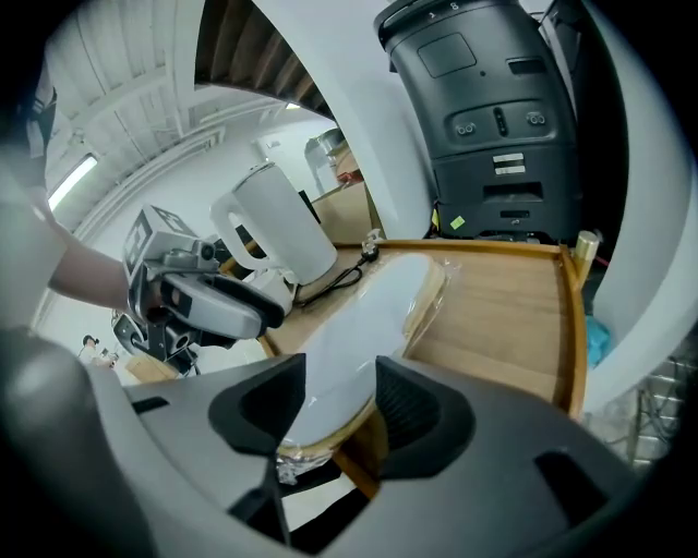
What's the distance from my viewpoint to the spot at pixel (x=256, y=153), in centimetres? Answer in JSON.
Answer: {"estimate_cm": 244.3}
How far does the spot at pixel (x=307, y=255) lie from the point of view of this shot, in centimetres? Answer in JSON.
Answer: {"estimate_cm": 35.1}
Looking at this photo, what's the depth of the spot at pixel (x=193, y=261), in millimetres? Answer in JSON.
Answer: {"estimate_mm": 146}
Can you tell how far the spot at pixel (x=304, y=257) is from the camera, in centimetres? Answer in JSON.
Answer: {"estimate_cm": 35.1}
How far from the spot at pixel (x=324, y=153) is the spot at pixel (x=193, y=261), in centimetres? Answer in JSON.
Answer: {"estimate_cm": 189.5}
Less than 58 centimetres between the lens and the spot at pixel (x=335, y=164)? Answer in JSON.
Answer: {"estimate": false}
